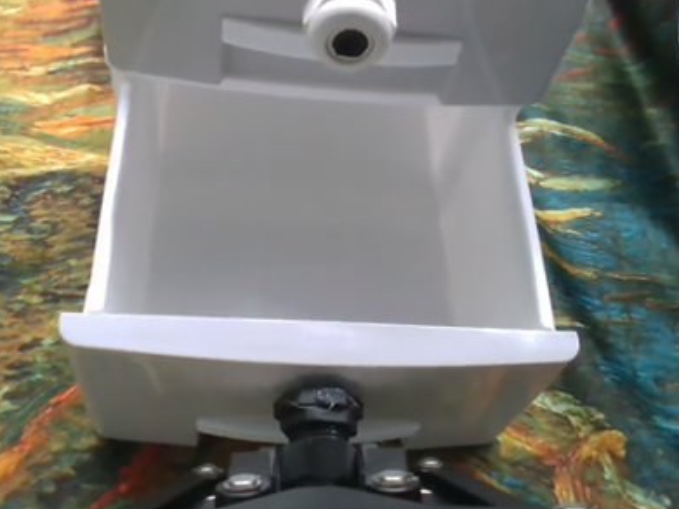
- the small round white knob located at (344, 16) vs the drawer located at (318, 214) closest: small round white knob
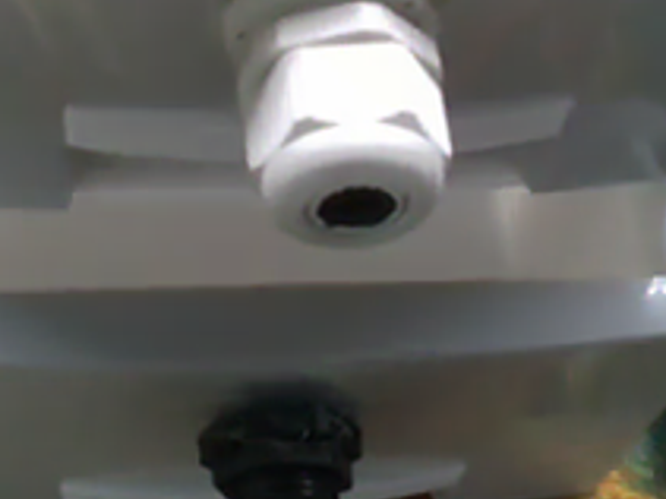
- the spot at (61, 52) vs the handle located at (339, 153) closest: handle located at (339, 153)
